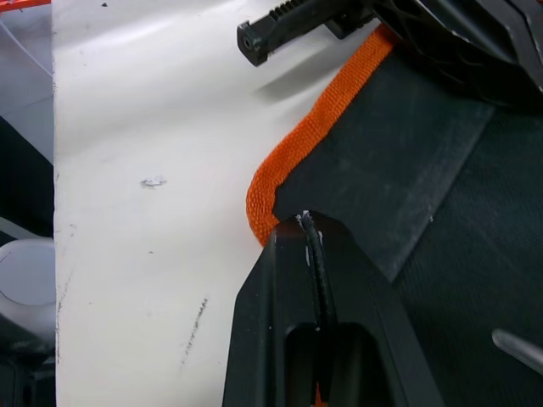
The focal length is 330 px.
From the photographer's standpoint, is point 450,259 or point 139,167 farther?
point 139,167

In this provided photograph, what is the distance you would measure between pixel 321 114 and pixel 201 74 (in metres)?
0.073

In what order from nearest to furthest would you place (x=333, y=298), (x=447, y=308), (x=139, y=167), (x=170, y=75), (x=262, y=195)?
(x=333, y=298)
(x=447, y=308)
(x=262, y=195)
(x=139, y=167)
(x=170, y=75)

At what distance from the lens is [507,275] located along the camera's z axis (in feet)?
0.296

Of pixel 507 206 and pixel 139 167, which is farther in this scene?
pixel 139 167

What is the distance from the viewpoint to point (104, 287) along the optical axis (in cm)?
11.1

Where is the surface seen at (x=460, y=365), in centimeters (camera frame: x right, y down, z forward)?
(4.7, 4.1, 8.1)

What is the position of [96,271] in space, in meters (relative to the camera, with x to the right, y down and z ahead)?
(-0.061, 0.024, 0.115)

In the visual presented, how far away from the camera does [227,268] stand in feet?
0.347

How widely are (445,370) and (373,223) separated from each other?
4.3 centimetres

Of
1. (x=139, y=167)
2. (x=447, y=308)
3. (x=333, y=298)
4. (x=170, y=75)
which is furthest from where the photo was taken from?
(x=170, y=75)

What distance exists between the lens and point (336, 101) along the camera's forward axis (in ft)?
0.413

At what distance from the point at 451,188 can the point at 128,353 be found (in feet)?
0.368

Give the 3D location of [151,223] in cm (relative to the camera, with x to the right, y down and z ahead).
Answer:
(-4.4, 0.8, 12.1)

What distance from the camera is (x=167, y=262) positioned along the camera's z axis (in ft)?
0.367

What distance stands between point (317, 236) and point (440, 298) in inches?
1.62

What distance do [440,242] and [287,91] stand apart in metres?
0.087

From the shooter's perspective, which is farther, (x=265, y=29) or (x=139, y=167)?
(x=139, y=167)

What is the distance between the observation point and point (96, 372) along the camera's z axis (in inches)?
3.82

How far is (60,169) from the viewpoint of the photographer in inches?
5.70

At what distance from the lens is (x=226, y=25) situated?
0.604ft

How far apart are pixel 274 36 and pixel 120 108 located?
0.088 m

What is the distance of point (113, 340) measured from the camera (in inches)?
3.98
